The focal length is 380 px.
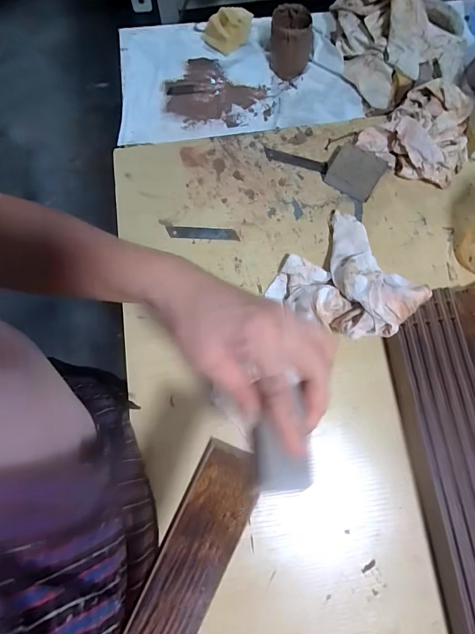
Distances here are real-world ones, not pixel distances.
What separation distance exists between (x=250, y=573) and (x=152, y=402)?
20.9cm

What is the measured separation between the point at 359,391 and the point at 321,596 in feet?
0.71

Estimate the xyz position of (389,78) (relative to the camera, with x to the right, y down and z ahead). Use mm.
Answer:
(233, -369, 550)

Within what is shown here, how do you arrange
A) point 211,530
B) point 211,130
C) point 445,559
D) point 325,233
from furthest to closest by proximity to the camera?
point 211,130
point 325,233
point 445,559
point 211,530

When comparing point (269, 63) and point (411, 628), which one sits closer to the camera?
point (411, 628)

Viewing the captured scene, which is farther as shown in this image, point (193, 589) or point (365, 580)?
point (365, 580)

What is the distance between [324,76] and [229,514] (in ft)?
2.08

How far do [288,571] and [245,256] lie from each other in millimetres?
365

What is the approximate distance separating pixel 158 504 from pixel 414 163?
0.54m

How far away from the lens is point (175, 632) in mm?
266

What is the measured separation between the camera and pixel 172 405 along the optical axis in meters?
0.46

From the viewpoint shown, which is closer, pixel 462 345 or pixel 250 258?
pixel 462 345

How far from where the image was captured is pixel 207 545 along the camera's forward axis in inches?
10.48

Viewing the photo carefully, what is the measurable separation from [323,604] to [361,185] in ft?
1.65

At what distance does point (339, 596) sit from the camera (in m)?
0.42

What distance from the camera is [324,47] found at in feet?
1.88

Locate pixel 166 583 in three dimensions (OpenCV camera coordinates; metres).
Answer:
(-0.047, 0.173, 0.264)

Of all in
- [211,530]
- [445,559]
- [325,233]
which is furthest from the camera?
[325,233]

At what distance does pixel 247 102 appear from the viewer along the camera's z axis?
58.0 centimetres

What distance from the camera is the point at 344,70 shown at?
57.5 cm

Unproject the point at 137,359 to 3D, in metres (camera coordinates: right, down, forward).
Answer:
(-0.123, 0.050, 0.474)

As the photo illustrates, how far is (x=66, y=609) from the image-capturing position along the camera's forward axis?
200mm

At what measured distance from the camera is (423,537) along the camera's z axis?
0.43 m
